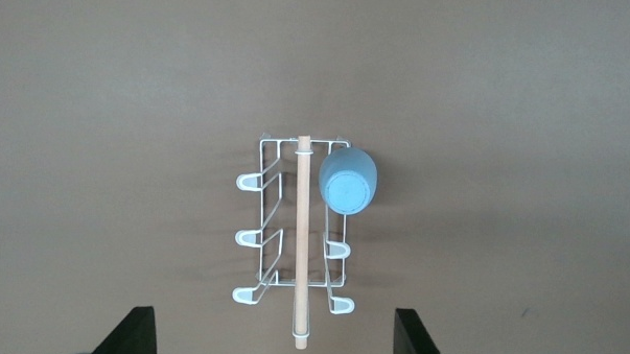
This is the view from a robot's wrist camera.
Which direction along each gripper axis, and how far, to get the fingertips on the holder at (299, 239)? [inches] In the end effector's own frame, reaching the holder at (299, 239) takes a move of 0.4 inches to the right, 1.2 inches down and 11.4 inches forward.
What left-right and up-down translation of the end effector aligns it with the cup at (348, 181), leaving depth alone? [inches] About 2.5 inches to the right and 1.4 inches up.
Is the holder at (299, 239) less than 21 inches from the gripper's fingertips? Yes.
